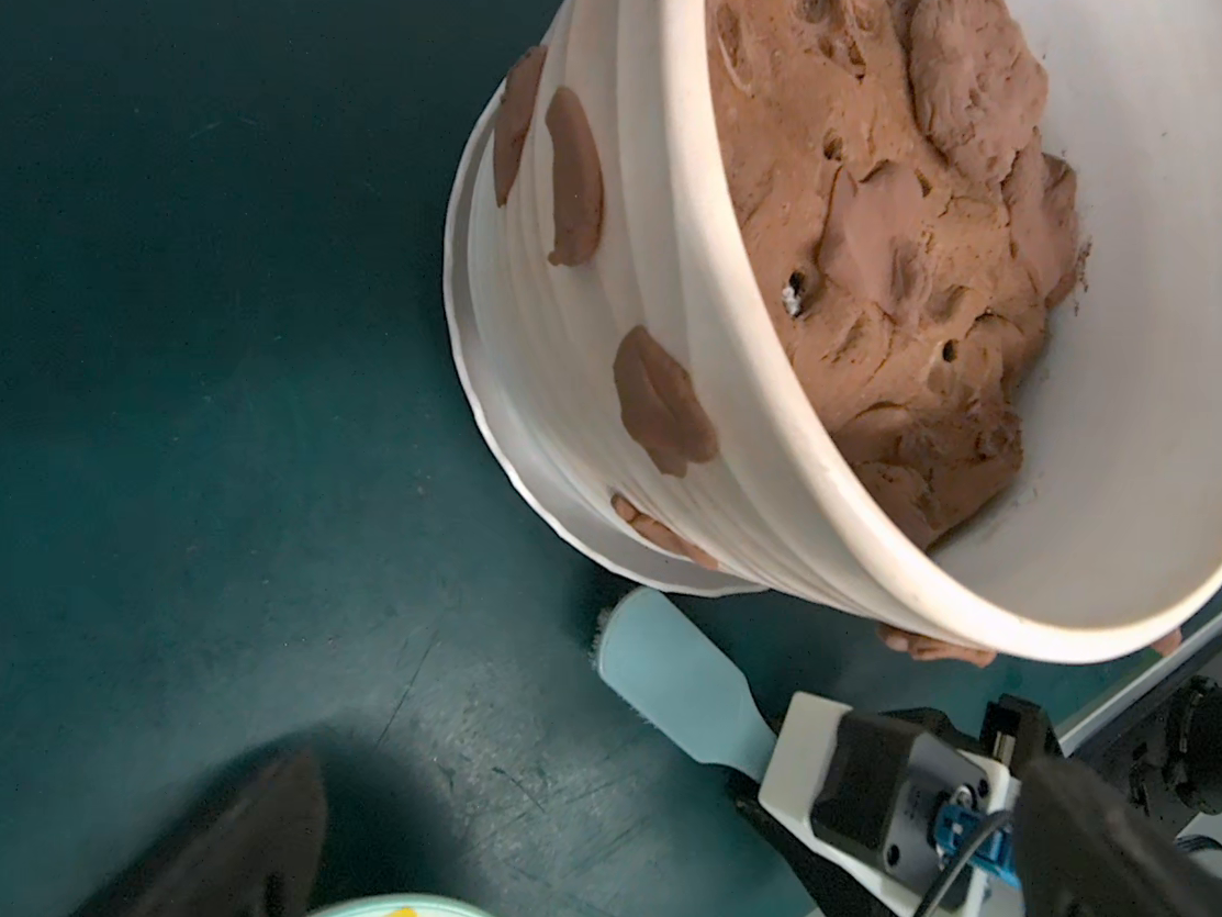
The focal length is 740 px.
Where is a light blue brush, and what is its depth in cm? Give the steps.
Position in the image: (662, 666)
Edge pixels: (654, 726), (724, 654)
Span in the image = sqrt((724 - 654)^2 + (726 - 654)^2) = 100 px
Physical span: about 3.6 cm
Distance from the camera = focal length * physical span / span in the image = 740 * 3.6 / 100 = 26.6 cm
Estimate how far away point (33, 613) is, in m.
0.20
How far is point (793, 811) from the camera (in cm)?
23.1
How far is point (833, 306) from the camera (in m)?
0.19
